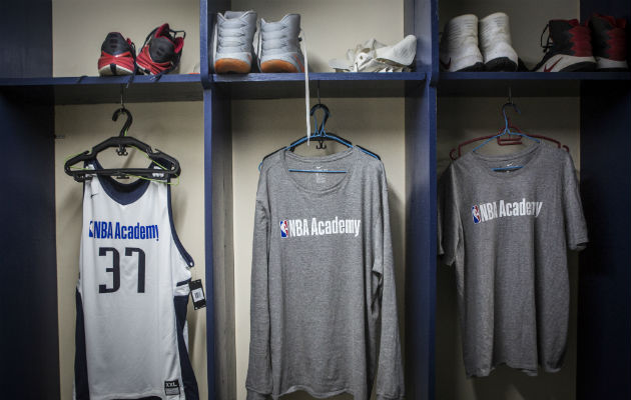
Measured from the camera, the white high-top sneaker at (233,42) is 1.20 m away.
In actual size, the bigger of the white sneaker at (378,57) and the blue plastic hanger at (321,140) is the blue plastic hanger.
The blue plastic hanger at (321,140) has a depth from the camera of 1.47 m.
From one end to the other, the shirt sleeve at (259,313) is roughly 0.73 m.
